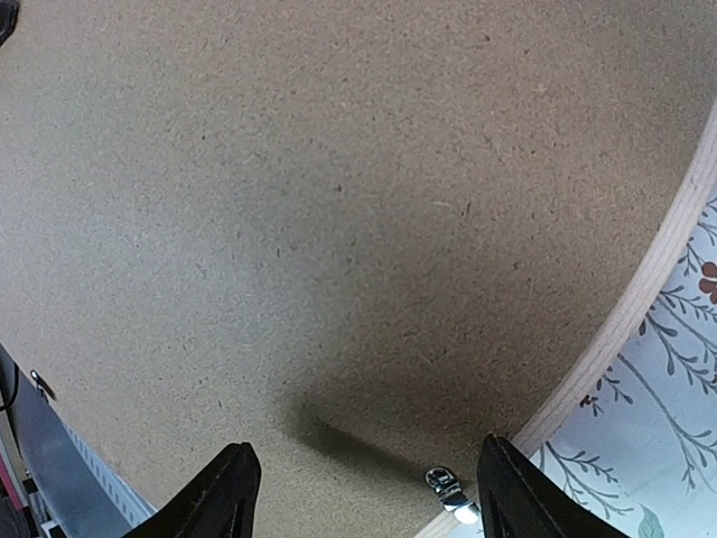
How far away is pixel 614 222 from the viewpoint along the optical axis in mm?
86

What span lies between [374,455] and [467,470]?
0.029 m

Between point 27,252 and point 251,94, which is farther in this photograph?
point 27,252

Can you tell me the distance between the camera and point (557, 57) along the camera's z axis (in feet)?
0.283

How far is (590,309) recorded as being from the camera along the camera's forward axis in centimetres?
8.9

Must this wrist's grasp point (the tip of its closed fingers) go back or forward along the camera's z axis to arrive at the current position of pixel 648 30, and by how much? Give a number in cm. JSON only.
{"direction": "back", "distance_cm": 1.7}

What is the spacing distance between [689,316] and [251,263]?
13.7cm

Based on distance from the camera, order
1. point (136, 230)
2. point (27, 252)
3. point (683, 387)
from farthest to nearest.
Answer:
point (27, 252)
point (136, 230)
point (683, 387)

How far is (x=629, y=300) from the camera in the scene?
8.5cm

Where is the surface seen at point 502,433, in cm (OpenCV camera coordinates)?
(4.1, 4.8, 9.8)

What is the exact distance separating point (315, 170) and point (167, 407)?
105 mm

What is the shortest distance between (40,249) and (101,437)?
0.327ft

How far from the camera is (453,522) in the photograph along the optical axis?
10.5 cm

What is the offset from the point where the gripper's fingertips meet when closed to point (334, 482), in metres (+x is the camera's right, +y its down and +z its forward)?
(-0.010, 0.019, 0.020)

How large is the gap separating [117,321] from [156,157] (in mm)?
68

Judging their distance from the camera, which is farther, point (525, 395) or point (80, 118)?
point (80, 118)

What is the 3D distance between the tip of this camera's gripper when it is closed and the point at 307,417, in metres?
0.028

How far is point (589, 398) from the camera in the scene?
10.1cm

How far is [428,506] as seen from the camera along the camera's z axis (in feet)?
0.349

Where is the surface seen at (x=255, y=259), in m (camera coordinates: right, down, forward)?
(-0.032, -0.002, 0.114)

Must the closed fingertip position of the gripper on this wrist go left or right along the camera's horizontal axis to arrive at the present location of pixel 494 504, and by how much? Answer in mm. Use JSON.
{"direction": "right", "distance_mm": 33}

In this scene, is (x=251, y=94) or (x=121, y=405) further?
(x=121, y=405)

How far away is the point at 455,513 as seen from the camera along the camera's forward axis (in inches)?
3.96

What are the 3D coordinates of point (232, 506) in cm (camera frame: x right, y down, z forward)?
(-3.2, 5.9, 7.8)

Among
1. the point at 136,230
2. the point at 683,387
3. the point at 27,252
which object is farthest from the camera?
the point at 27,252

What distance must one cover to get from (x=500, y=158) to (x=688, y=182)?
0.056m

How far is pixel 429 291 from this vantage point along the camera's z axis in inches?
3.98
